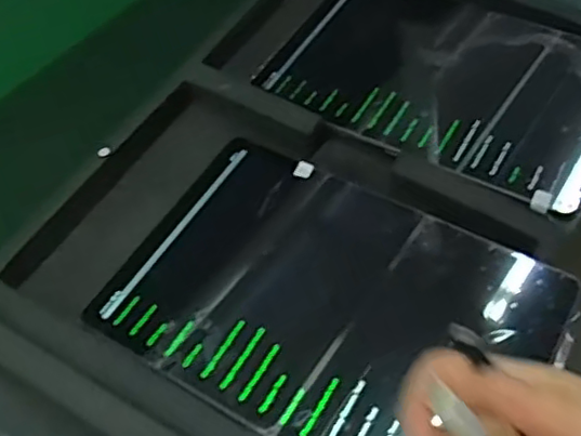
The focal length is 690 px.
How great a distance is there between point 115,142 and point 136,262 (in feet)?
0.28

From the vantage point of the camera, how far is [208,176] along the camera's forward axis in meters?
0.48

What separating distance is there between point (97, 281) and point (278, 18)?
264 millimetres

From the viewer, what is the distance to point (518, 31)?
0.54m

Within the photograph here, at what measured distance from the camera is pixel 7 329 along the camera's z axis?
0.40 meters

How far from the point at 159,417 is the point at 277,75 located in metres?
0.27

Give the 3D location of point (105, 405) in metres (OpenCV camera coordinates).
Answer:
(-0.098, 0.099, 0.380)

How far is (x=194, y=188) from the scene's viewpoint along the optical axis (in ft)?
1.57

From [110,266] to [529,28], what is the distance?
364mm

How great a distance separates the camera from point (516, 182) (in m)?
0.44

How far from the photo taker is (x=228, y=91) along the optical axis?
19.41 inches

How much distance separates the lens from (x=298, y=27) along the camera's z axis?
559 mm

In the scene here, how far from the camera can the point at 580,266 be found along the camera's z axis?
1.25 metres

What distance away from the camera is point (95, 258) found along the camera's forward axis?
45.2cm

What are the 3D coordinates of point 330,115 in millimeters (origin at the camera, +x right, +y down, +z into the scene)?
(30, -75, 493)

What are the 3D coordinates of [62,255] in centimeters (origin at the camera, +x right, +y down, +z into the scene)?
(-14.5, 2.3, 45.2)
